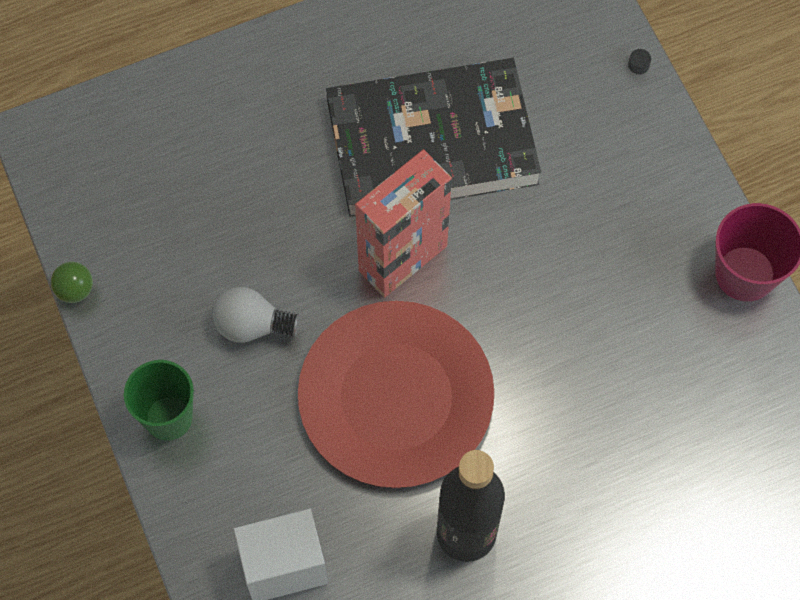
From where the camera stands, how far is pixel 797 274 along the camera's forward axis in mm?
2698

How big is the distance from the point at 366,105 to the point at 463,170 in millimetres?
129

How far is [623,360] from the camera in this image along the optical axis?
70.16 inches

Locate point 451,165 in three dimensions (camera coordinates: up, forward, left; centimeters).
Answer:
(14.2, 183.1, -5.4)

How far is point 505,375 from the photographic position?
5.826 ft

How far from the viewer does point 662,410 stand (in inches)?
69.38

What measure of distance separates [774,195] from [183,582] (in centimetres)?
139.7

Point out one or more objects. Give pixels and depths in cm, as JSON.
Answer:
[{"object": "box", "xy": [403, 223], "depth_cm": 167.2}, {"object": "plate", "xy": [396, 393], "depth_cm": 176.4}]

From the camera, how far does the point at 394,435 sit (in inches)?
68.81

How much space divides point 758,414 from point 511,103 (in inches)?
16.53

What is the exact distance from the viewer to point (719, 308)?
1.804m

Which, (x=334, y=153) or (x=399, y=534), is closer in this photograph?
(x=399, y=534)

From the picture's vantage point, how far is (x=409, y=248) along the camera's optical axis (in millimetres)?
1743

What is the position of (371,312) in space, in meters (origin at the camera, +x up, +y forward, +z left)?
(-0.013, 1.785, 0.029)

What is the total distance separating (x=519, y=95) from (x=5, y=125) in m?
0.558

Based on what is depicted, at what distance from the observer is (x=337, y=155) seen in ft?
6.129

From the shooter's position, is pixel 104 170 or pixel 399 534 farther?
pixel 104 170

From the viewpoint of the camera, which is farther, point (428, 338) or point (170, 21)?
point (170, 21)
